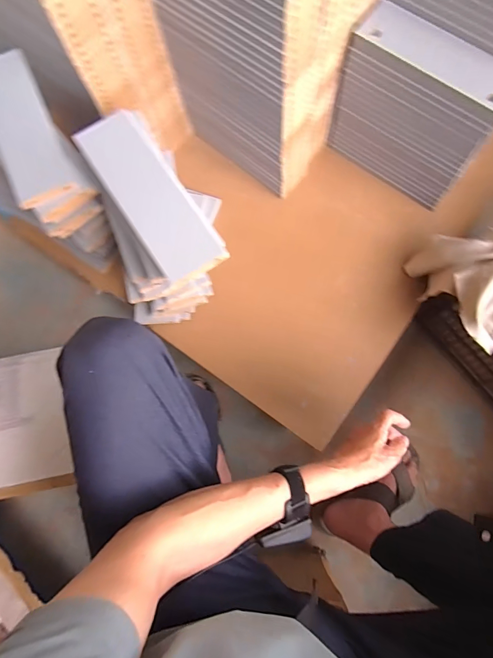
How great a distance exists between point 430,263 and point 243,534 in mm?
598

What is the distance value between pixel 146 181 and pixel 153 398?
0.29m

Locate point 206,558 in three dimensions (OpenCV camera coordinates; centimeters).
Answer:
(-4.0, 23.3, 35.7)

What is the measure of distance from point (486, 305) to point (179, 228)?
0.50 meters

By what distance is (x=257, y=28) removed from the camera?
51.0 centimetres

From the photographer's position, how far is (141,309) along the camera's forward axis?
2.317ft

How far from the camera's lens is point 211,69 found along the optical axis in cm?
65.0

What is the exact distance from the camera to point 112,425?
0.38 meters

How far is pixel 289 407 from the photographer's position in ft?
2.31

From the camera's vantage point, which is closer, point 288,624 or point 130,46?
point 288,624

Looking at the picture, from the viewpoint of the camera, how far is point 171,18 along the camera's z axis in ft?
2.03

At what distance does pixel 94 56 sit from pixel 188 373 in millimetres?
581

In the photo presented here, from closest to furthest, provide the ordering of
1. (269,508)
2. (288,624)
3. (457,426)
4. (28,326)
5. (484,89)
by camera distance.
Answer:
1. (288,624)
2. (269,508)
3. (484,89)
4. (457,426)
5. (28,326)

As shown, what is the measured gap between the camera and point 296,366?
2.386 feet

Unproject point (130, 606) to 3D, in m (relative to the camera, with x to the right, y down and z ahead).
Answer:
(-0.084, 0.202, 0.257)

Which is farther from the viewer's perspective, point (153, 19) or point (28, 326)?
point (28, 326)

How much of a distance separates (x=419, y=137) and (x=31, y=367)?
81.0 cm

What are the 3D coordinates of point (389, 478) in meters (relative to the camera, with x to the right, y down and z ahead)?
(0.301, 0.316, 0.722)

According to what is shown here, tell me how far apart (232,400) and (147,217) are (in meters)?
0.47

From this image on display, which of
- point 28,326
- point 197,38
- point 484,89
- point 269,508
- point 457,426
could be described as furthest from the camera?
point 28,326

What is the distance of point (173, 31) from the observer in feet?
2.09

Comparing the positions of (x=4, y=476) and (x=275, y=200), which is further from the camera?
(x=275, y=200)

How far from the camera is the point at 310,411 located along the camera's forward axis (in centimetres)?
68.9
